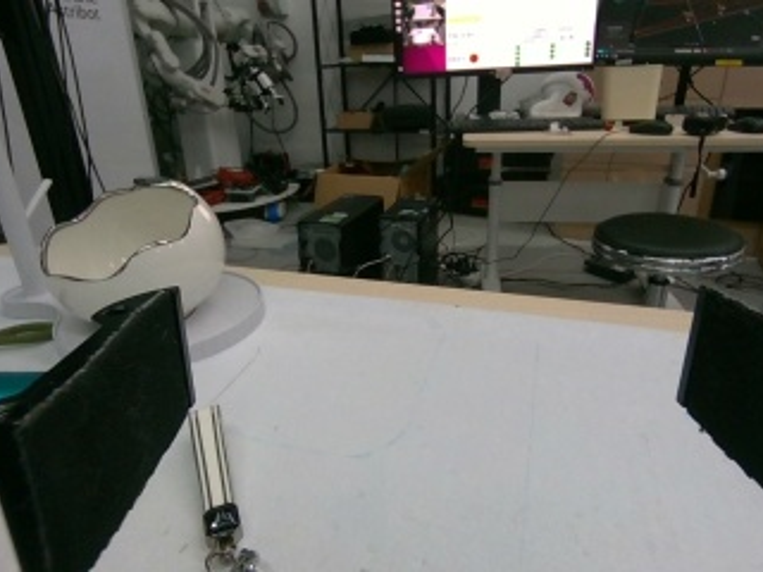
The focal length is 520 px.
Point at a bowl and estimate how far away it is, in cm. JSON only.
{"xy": [149, 218], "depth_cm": 44.0}
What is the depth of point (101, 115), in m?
2.15
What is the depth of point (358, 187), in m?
2.61
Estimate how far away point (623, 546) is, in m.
0.23
